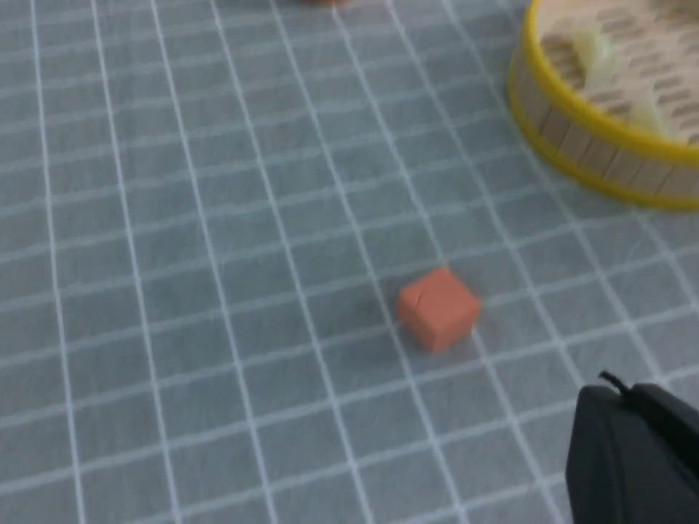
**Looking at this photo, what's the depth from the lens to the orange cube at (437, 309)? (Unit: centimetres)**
37.8 centimetres

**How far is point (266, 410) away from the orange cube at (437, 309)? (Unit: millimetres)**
115 millimetres

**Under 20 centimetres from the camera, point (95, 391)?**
no

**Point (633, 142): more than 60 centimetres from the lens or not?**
no

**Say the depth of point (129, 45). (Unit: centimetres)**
54.3 centimetres

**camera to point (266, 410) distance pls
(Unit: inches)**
15.0 inches

